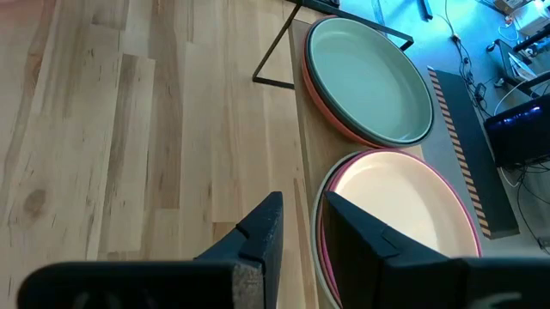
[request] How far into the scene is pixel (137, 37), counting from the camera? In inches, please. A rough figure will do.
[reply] Roughly 17 inches.
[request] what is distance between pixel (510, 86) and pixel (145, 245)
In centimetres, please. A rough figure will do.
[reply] Roughly 377 centimetres.
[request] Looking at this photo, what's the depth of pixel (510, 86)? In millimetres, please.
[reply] Roughly 2933 millimetres.
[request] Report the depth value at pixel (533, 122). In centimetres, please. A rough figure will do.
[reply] Roughly 224 centimetres.
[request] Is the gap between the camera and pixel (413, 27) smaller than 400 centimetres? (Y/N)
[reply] Y.
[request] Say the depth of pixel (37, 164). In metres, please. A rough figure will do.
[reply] Roughly 0.32 metres.
